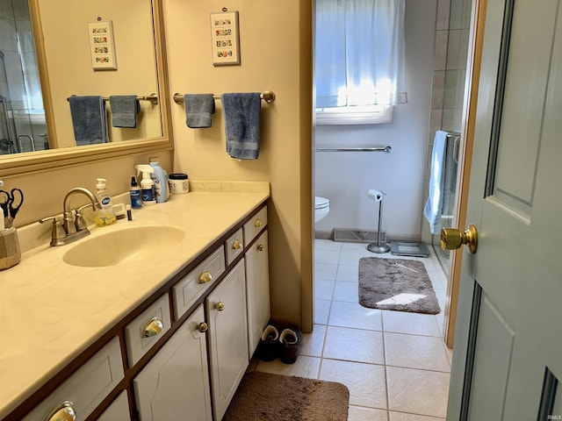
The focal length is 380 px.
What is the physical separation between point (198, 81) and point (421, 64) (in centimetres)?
214

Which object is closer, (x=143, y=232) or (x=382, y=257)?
(x=143, y=232)

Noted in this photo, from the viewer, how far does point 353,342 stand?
2102mm

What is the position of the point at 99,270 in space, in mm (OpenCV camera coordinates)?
(-488, 162, 1021)

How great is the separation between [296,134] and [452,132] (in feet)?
5.09

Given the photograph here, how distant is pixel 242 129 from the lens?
190 cm

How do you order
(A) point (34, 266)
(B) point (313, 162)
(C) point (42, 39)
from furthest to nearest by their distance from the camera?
(B) point (313, 162)
(C) point (42, 39)
(A) point (34, 266)

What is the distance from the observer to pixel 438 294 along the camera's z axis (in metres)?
2.63

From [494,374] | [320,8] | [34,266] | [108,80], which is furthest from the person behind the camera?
[320,8]

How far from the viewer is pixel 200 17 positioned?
1.86 meters

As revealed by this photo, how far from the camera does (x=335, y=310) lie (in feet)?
7.97

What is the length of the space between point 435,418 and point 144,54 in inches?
82.5

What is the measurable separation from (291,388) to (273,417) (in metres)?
0.19

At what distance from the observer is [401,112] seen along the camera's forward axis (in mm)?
3346

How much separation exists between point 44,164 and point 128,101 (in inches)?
23.8

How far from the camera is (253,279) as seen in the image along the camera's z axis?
180 centimetres

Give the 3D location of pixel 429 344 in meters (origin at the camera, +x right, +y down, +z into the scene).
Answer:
(0.81, 0.73, 2.07)

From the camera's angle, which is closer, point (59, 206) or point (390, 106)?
point (59, 206)

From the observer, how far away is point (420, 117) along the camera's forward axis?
3324 mm

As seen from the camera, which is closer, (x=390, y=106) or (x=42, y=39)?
(x=42, y=39)

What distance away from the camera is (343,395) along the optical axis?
1.70 metres

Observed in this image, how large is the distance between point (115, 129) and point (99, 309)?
43.2 inches

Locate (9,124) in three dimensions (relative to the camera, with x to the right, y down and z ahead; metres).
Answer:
(-0.84, -0.27, 1.17)
